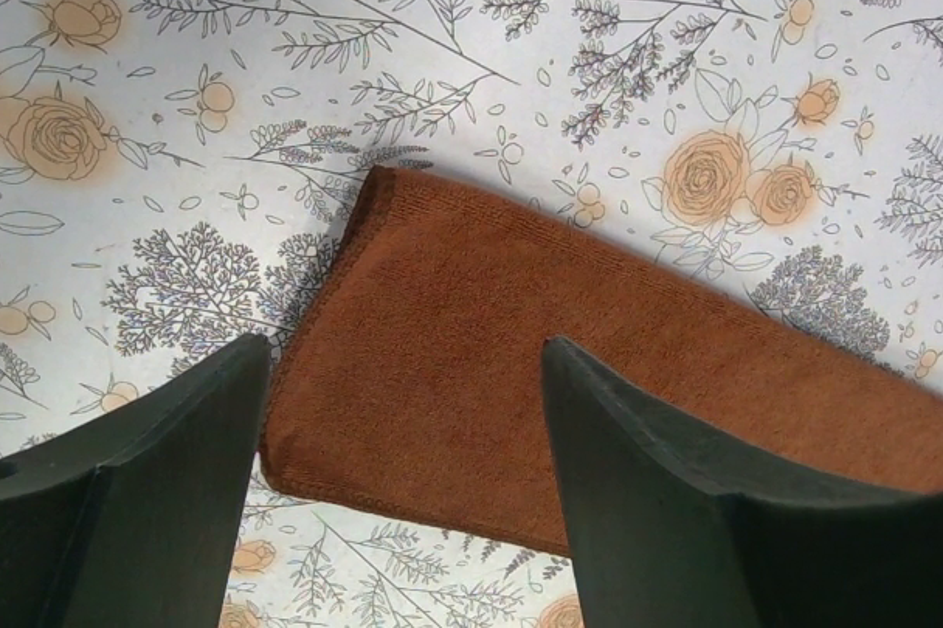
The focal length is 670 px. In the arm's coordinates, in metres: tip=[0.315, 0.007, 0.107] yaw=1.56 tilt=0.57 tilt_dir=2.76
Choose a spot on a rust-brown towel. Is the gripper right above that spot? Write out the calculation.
Rust-brown towel: at (405, 438)
Where the gripper would land: (345, 224)
Offset right in the picture ≈ 0.021 m
Offset up in the picture ≈ -0.093 m
Picture right, in the arm's axes = (cos(yaw), sin(yaw)) = (cos(1.56), sin(1.56)) = (0.011, 1.000)
Picture up, in the arm's axes = (-sin(yaw), cos(yaw)) = (-1.000, 0.011)
Move = offset right × picture right + offset up × picture up = 0.021 × (0.011, 1.000) + (-0.093) × (-1.000, 0.011) = (0.093, 0.020) m
New position = tip + move = (0.315, 0.007) + (0.093, 0.020) = (0.408, 0.027) m
Length of the move = √(0.093² + 0.020²) = 0.095 m
Lined up (within 0.02 m)? 0.095 ≥ 0.02, so no
